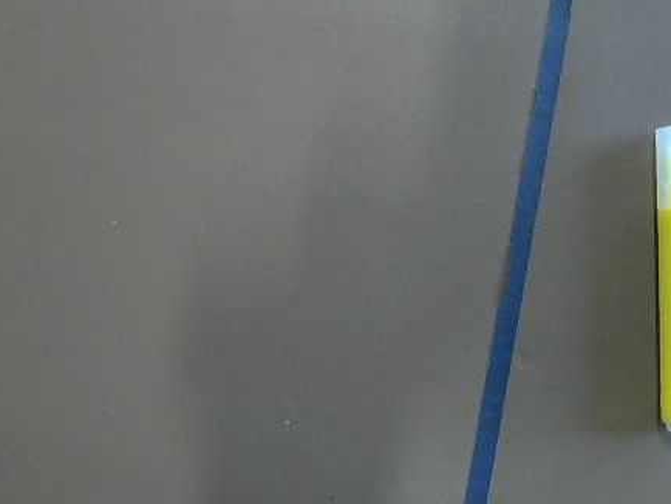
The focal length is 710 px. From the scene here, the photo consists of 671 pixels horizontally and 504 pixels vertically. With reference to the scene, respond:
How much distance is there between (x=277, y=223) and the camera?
0.34 meters

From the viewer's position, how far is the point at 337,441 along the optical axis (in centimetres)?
33.9

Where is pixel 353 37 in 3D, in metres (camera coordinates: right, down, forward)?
(0.008, -0.102, 0.340)

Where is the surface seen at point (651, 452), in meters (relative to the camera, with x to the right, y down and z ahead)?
(0.140, 0.089, 0.316)

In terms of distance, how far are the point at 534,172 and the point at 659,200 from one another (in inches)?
2.14

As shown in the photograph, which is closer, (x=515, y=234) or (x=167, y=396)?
(x=515, y=234)

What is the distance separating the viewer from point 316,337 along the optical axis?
34.1 cm

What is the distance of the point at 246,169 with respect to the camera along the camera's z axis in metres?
0.35

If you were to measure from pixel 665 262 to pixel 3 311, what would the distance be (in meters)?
0.32

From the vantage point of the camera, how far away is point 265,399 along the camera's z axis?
345mm

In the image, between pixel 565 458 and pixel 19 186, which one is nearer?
pixel 565 458

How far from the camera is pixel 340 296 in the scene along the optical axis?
0.34 m

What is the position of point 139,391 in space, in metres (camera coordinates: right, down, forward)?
(-0.097, 0.069, 0.355)

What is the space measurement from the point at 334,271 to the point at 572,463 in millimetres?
139

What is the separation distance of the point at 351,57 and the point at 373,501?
210 mm

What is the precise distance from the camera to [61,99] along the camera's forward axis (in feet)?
1.19

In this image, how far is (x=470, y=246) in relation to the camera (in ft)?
1.08

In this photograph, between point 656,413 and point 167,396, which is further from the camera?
point 167,396

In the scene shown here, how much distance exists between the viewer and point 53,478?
36.2 centimetres

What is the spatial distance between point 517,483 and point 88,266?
0.760 ft

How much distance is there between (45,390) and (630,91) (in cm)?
31.6
